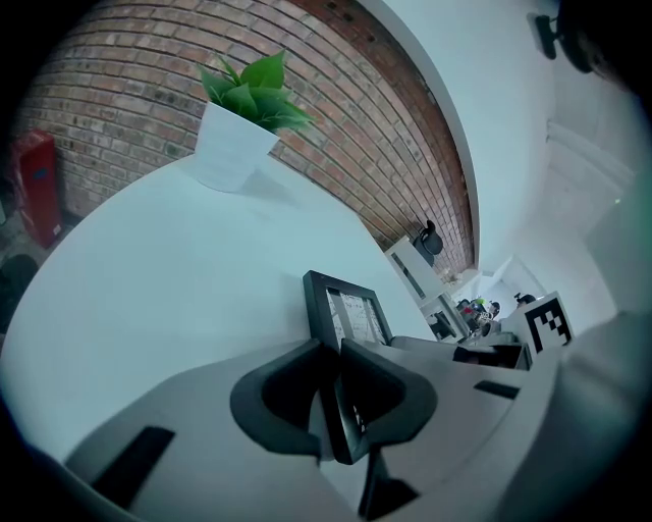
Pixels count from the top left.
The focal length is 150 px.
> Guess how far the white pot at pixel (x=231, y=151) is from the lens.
~13.6 centimetres
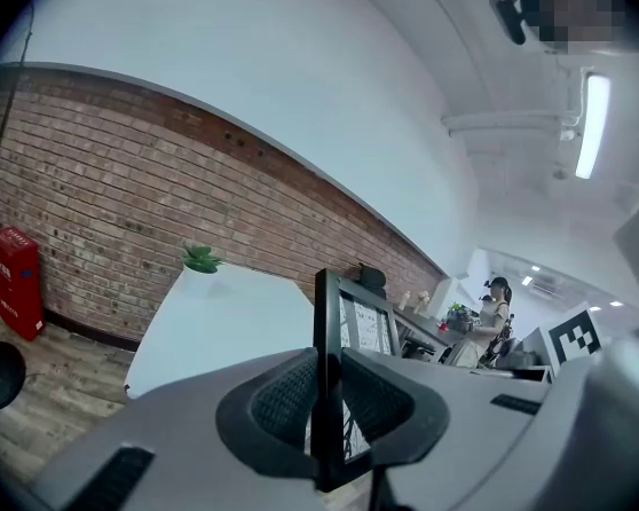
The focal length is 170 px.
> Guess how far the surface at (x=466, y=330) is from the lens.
~139.9 centimetres
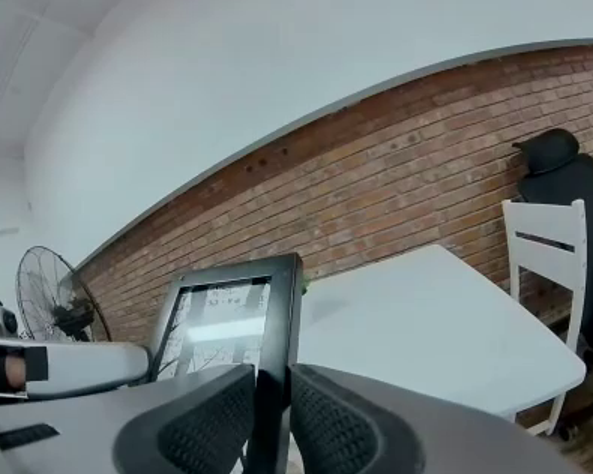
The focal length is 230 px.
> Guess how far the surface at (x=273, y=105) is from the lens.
~90.3 centimetres
